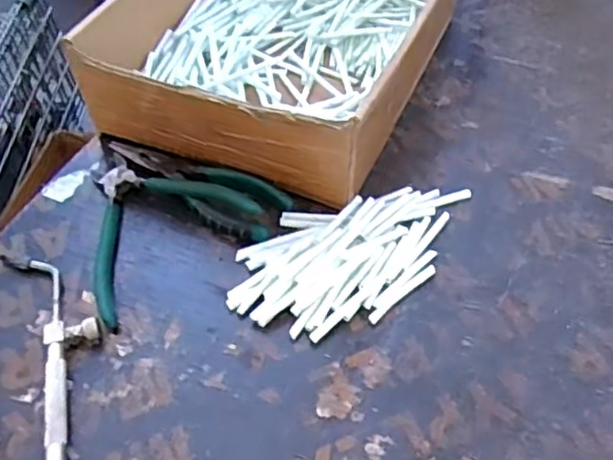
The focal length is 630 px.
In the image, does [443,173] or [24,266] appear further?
[443,173]

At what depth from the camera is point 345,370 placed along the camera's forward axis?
1.325 ft

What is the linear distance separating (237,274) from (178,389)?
90mm

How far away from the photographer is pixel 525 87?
22.84 inches

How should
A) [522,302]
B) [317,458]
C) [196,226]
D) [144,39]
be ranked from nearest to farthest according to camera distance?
1. [317,458]
2. [522,302]
3. [196,226]
4. [144,39]

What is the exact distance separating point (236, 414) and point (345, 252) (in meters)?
0.13

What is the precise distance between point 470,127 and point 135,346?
0.33 m

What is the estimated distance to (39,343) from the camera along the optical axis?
412 millimetres

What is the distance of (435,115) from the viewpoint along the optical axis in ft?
1.83

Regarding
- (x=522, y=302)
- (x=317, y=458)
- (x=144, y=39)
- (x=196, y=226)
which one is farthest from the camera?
(x=144, y=39)

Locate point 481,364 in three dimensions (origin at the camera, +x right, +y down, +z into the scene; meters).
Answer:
(0.112, 0.086, 0.402)

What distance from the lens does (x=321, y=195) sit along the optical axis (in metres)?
0.47

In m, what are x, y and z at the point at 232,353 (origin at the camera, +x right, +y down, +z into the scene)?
(-0.047, 0.079, 0.413)

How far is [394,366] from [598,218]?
0.684ft

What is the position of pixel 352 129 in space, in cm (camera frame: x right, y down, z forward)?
(3.1, -6.8, 42.1)

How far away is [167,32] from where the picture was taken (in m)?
0.58

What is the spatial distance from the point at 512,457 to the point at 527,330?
86mm

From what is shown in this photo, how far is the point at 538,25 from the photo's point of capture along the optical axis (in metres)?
0.65

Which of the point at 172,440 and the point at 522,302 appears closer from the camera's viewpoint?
the point at 172,440

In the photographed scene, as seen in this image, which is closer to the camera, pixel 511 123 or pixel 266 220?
pixel 266 220

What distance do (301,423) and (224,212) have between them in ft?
0.56

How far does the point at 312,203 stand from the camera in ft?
1.58
